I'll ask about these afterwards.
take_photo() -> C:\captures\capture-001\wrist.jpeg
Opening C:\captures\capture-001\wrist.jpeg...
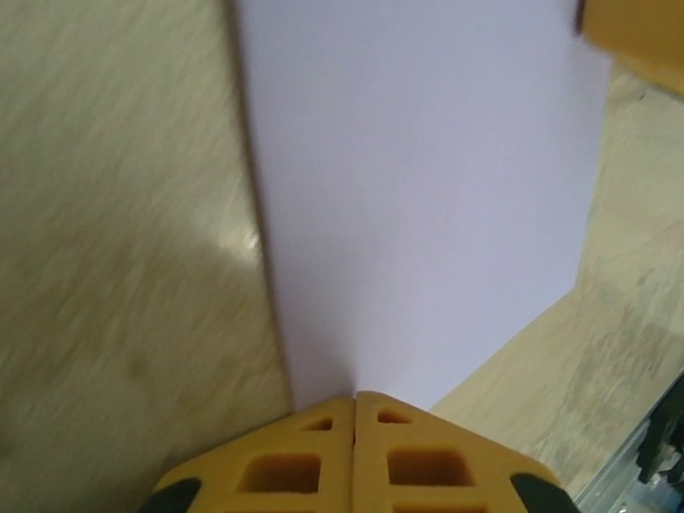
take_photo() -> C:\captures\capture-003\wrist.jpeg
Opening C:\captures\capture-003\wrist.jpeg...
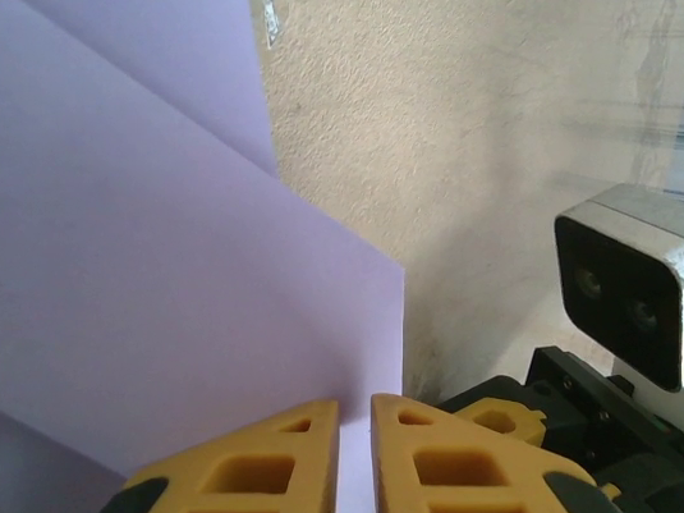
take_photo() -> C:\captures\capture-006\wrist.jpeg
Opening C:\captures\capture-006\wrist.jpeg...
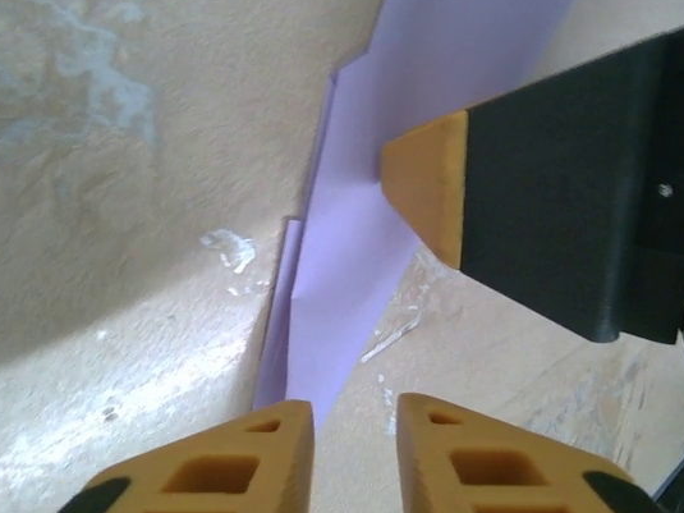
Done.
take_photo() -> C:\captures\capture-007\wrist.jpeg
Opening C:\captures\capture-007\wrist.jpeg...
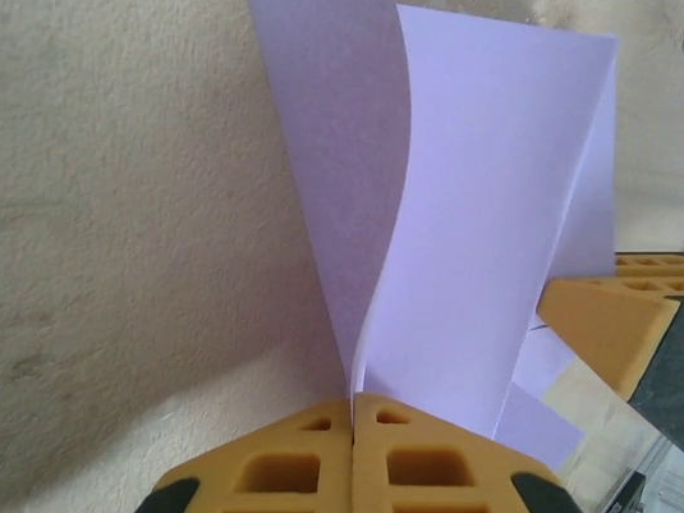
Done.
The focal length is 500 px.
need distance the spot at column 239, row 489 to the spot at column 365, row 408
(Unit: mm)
around 25 millimetres
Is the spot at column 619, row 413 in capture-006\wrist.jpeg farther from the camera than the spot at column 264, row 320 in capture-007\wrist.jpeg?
yes
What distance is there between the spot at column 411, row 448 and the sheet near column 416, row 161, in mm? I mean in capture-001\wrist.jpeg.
around 44 millimetres
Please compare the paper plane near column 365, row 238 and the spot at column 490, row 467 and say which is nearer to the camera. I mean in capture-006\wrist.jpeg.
the spot at column 490, row 467
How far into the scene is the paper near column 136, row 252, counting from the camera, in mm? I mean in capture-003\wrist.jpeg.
around 70 millimetres
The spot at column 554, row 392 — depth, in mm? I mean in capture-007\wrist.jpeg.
around 261 millimetres
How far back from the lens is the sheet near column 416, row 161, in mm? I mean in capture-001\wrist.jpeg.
around 82 millimetres
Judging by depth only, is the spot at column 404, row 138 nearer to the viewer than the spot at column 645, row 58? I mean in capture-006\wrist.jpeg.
no
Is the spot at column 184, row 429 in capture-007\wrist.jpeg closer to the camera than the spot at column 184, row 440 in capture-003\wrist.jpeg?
no
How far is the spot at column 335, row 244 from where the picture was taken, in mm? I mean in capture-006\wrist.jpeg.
around 144 millimetres
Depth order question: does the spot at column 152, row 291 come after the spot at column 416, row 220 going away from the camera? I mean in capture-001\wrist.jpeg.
no
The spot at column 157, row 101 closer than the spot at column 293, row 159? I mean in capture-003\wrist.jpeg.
yes
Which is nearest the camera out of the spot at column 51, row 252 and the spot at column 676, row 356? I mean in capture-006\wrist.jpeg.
the spot at column 51, row 252
